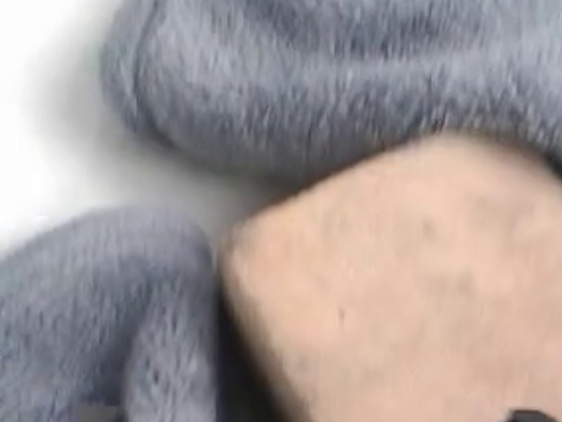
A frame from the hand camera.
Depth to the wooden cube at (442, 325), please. 0.212 meters
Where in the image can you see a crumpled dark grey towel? (503, 18)
